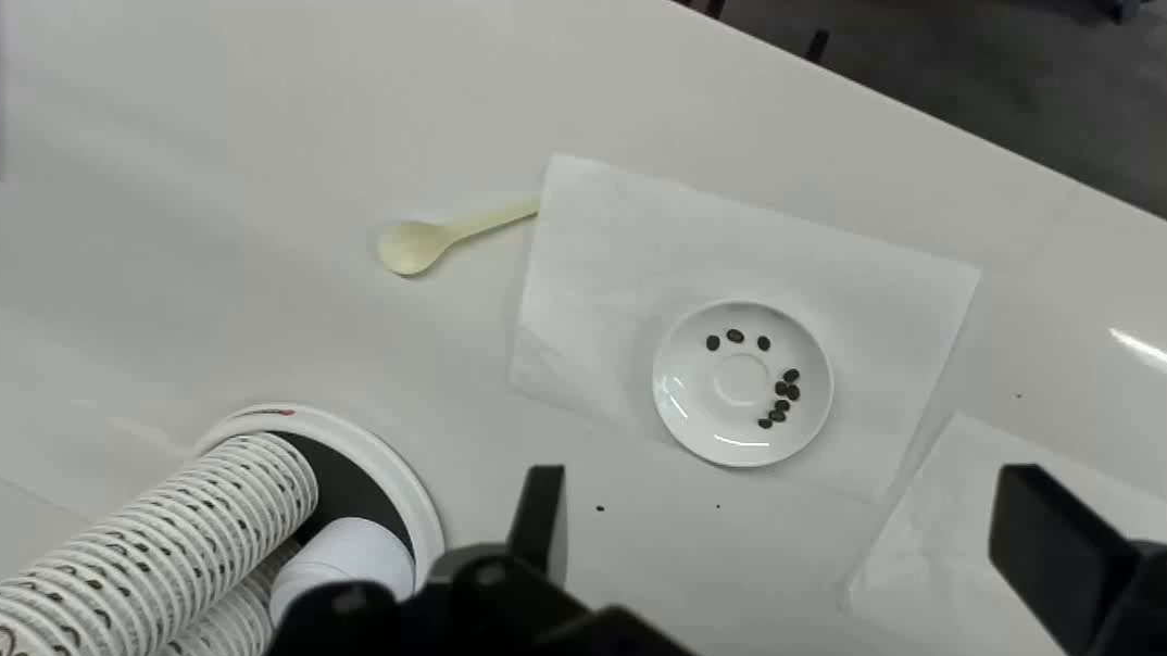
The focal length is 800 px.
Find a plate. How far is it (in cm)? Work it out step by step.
Position in the image: (740, 373)
Edge pixels: (652, 383), (832, 383)
Apparent span = 832 - 652 = 180 px
Actual span: about 12.0 cm
Depth = focal length * actual span / apparent span = 800 * 12.0 / 180 = 53.3 cm
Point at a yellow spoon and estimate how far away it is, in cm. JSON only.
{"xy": [412, 242], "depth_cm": 56.1}
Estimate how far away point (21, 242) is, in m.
0.647
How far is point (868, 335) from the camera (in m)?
0.512
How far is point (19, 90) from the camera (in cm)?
59.3
